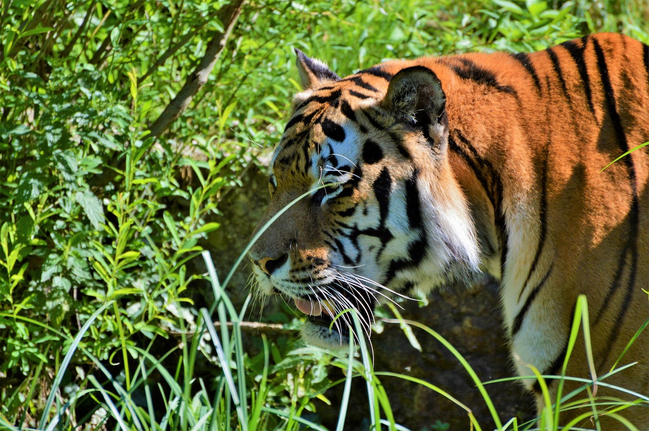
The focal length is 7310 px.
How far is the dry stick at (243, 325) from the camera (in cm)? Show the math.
Opposite edges: (168, 331), (295, 330)
Physical size ≈ 19.8 cm
Size in pixels = √((295 - 168)² + (331 - 330)²) = 127 px
Depth = focal length × physical size / size in pixels = 7310 × 19.8 / 127 = 1139.7 cm
